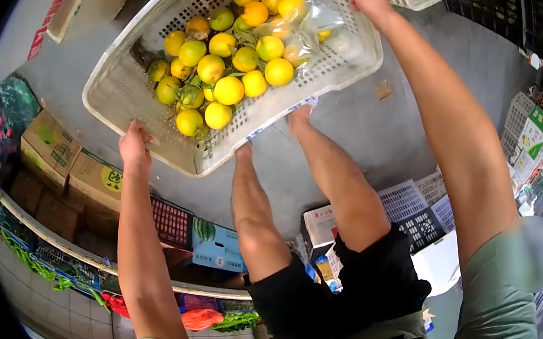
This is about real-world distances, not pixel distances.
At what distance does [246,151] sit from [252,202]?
25.1 cm

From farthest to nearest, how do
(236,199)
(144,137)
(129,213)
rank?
(236,199), (144,137), (129,213)

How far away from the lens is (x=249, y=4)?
39.4 centimetres

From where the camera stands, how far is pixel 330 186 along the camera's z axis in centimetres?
49.1

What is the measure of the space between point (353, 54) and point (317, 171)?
0.336 meters

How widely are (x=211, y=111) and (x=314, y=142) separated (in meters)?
0.311

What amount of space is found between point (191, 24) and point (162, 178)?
2.526 ft

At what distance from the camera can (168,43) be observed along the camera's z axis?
1.442 ft

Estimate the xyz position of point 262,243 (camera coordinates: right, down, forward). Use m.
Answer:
(-0.022, 0.163, 0.435)

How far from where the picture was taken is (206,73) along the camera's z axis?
0.464 meters

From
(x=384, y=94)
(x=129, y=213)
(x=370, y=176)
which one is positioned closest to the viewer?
(x=129, y=213)

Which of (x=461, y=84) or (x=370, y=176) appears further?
(x=370, y=176)

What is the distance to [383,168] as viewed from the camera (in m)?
1.197

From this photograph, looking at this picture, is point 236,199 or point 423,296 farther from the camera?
point 236,199

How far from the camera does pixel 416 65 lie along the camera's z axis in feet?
0.654

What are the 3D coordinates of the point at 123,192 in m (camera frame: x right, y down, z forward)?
(-0.278, 0.045, 0.312)

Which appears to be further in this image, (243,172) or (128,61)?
(243,172)

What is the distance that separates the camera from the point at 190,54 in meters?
0.448

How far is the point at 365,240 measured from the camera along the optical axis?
36.6cm

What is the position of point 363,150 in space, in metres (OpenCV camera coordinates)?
(0.494, -0.101, 1.029)

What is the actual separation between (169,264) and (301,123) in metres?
1.161

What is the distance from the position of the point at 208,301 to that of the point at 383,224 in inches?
37.23

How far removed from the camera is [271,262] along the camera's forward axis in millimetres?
420
